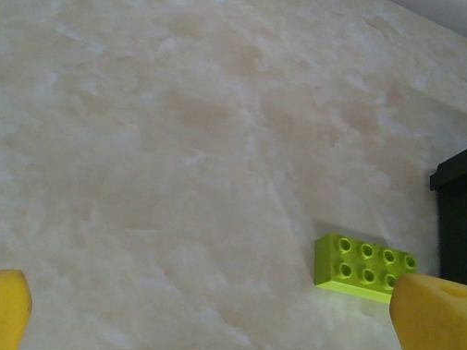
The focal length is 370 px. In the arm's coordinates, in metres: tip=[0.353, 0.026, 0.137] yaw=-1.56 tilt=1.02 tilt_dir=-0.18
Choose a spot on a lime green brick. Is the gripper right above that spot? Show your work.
Lime green brick: at (363, 267)
Where the gripper would land: (141, 332)
Offset right in the picture ≈ 0.133 m
Offset up in the picture ≈ 0.041 m
Picture right, in the arm's axes = (cos(yaw), sin(yaw)) = (cos(-1.56), sin(-1.56)) = (0.011, -1.000)
Picture up, in the arm's axes = (-sin(yaw), cos(yaw)) = (1.000, 0.011)
Move = offset right * picture right + offset up * picture up = 0.133 * (0.011, -1.000) + 0.041 * (1.000, 0.011) = (0.042, -0.133) m
New position = tip + move = (0.353, 0.026) + (0.042, -0.133) = (0.395, -0.107) m
Distance to move = sqrt(0.042^2 + (-0.133)^2) = 0.139 m
Lined up (within 0.02 m)? 0.139 >= 0.02, so no
